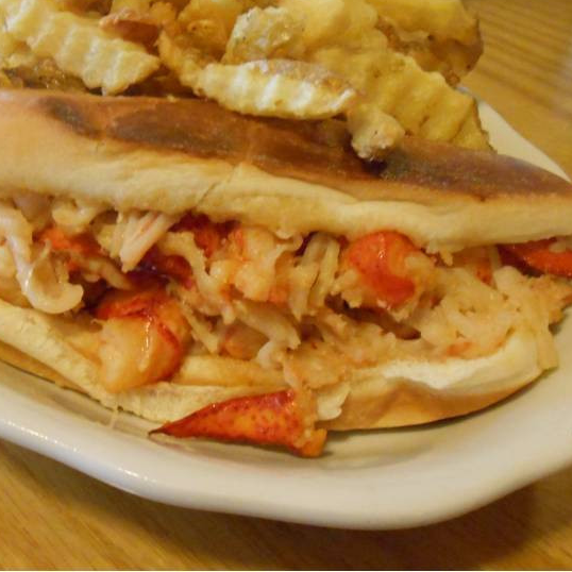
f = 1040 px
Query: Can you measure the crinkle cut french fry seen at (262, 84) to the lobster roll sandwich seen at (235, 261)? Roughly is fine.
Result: They're about 4 cm apart.
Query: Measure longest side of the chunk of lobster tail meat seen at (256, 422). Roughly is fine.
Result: Roughly 4 cm.
